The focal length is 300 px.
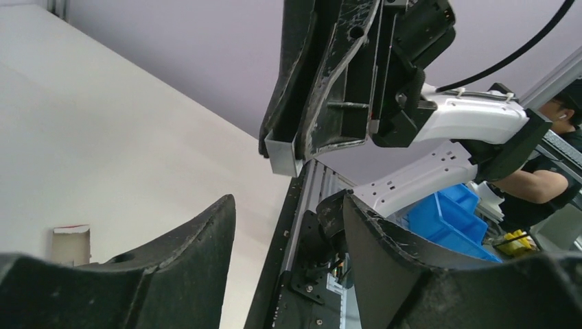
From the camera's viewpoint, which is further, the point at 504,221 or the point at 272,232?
the point at 504,221

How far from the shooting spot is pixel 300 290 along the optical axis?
494 mm

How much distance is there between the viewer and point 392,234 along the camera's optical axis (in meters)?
0.093

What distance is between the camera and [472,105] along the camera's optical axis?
13.77 inches

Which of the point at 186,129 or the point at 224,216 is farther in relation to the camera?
the point at 186,129

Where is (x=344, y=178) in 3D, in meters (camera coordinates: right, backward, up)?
(0.147, -0.853, -0.033)

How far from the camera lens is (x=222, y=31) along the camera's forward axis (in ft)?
2.246

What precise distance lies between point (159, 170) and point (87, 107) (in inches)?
7.04

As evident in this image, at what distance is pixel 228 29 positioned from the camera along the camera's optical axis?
0.680 meters

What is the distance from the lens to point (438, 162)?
1.523 ft

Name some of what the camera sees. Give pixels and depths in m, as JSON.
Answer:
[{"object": "silvery-grey staple strip", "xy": [284, 153], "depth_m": 0.129}]

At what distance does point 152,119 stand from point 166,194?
0.634 ft

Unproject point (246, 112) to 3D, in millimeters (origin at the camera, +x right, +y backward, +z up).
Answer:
(-126, -787, 144)

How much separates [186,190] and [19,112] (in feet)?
0.910

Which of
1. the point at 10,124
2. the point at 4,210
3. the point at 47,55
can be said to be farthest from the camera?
the point at 47,55

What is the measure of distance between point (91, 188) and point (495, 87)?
0.610 m

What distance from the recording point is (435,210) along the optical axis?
0.768m

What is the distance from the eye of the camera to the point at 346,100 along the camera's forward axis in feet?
0.611
